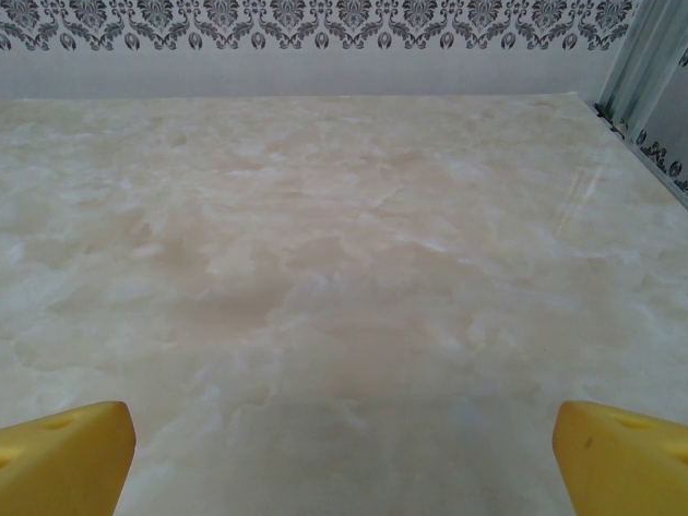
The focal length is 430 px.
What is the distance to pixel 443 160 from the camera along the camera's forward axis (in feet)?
1.112

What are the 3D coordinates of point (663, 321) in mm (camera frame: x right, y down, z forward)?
(172, 34, 228)

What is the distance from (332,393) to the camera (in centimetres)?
19.6

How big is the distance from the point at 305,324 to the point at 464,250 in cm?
11.1

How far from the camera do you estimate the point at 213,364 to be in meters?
0.206

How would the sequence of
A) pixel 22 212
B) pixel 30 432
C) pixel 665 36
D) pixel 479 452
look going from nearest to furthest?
pixel 30 432 < pixel 479 452 < pixel 22 212 < pixel 665 36

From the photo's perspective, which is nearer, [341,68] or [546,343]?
[546,343]

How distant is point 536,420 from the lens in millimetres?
188

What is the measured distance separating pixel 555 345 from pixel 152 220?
25.1cm

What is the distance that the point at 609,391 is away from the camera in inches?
7.82

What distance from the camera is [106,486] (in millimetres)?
84

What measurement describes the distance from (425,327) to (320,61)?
0.310 m

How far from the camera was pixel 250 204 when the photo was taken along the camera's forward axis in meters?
0.295

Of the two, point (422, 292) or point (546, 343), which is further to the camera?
point (422, 292)

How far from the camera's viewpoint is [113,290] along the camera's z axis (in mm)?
238

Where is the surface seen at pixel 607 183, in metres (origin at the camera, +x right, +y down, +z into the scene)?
(0.198, -0.056, 0.320)

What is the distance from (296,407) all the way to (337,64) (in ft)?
1.141

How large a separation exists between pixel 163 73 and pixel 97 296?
279 mm

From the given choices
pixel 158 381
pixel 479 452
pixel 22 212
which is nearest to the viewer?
pixel 479 452

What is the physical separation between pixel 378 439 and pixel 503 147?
10.62 inches

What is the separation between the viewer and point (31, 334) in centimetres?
21.6

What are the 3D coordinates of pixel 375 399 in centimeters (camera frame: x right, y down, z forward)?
(1.4, 6.4, 19.4)

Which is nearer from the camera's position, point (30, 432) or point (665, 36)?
point (30, 432)
